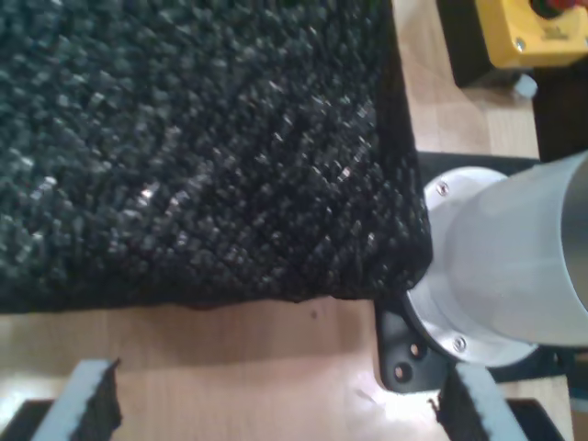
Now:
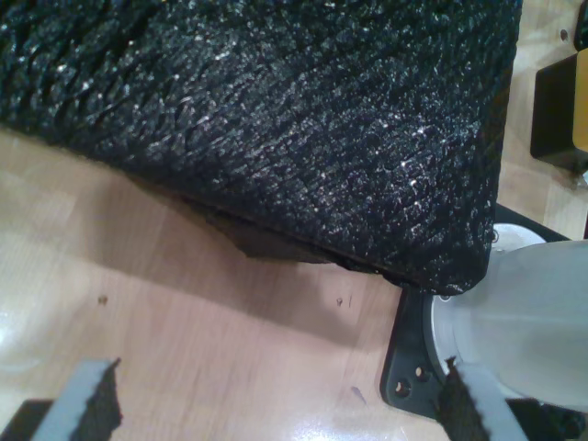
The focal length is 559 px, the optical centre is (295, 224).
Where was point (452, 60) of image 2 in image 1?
[324, 52]
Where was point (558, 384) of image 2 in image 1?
[544, 332]
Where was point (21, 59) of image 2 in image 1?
out of view
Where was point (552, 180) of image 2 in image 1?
[487, 103]
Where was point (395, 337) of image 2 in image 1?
[380, 325]
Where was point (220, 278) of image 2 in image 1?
[184, 342]
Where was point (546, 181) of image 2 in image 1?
[481, 107]
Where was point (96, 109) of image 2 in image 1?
out of view
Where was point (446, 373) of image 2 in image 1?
[439, 344]
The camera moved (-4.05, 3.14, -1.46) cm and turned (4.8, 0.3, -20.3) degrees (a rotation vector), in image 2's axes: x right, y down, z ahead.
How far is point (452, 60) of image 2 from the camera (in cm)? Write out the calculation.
In image 1: (324, 52)
Lens distortion: small
Without the rotation = (324, 52) rotated by (-4.8, -0.3, 20.3) degrees = (369, 121)
Parallax in x = 369 − 452 = -83 px
Pixels from centre = 369 − 295 = 74 px
Depth = (focal length × move right − pixels from centre × move ahead) / parallax = (559 × (-4.05) − 74 × (-1.46)) / (-83) = (-2263.95 − (-108.04)) / (-83) = -2155.91 / (-83) = 26.0 cm
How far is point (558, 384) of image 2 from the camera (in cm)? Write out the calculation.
In image 1: (544, 332)
Lens distortion: small
Without the rotation = (544, 332) rotated by (-4.8, -0.3, 20.3) degrees = (485, 462)
Parallax in y = 462 − 384 = 78 px
Pixels from centre = 462 − 224 = 238 px
Depth = (focal length × move down − pixels from centre × move ahead) / parallax = (559 × 3.14 − 238 × (-1.46)) / 78 = (1755.26 − (-347.48)) / 78 = 2102.74 / 78 = 27.0 cm
